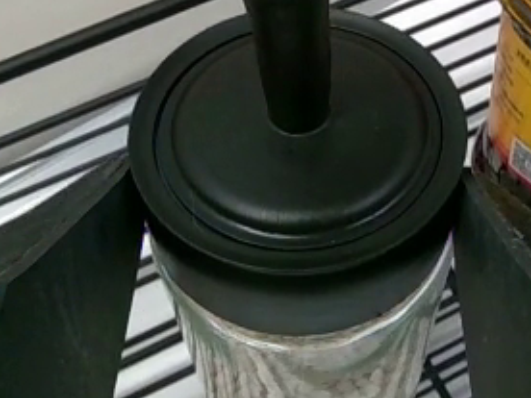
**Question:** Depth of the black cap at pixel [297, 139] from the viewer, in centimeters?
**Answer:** 13.3 centimeters

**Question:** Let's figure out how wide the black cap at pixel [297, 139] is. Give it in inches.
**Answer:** 2.4 inches

